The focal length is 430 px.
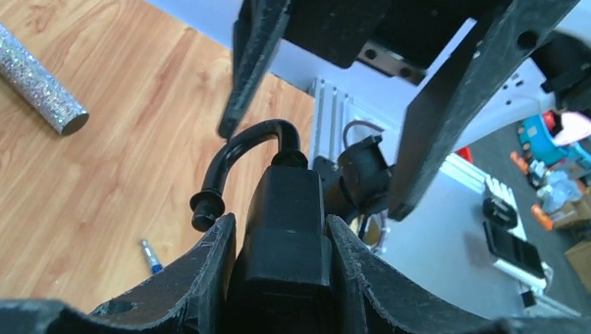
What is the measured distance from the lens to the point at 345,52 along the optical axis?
20.5 centimetres

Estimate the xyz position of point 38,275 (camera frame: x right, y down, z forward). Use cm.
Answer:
(-24.2, 10.2, 38.9)

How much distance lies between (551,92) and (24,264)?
1.834 ft

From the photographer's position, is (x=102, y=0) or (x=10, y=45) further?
(x=102, y=0)

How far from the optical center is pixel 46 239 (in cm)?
40.9

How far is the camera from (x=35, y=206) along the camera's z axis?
0.421 meters

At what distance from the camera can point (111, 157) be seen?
49.8 centimetres

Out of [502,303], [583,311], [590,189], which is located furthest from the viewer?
[590,189]

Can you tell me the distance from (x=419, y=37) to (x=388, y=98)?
2.259ft

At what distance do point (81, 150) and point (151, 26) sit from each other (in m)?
0.271

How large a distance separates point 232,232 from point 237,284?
0.051 m

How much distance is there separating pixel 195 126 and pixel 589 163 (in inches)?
152.47

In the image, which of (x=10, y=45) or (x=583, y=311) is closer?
(x=10, y=45)

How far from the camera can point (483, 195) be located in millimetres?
966

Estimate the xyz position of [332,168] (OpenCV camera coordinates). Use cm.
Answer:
(6.0, 0.3, 70.1)

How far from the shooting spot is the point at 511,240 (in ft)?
2.837

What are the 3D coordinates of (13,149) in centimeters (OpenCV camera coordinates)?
(-29.9, -1.8, 43.8)

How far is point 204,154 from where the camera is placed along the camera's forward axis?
581 millimetres

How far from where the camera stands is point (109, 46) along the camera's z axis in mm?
591

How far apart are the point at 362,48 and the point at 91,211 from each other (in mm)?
368

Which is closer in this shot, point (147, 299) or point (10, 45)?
point (147, 299)

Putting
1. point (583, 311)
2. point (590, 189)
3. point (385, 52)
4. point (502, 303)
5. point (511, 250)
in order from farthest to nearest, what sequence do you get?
point (590, 189) > point (583, 311) > point (511, 250) > point (502, 303) > point (385, 52)

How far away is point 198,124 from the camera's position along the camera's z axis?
0.607 meters
